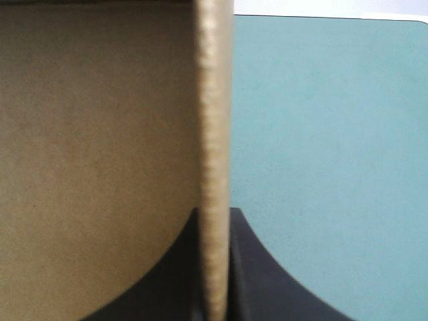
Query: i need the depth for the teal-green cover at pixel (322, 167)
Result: It's 44.6 centimetres away.
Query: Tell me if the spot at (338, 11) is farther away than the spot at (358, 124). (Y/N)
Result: Y
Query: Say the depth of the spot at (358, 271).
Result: Roughly 39.8 centimetres from the viewpoint.
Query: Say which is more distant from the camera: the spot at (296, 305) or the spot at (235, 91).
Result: The spot at (235, 91) sits farther back.
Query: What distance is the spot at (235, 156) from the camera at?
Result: About 45.5 centimetres from the camera.
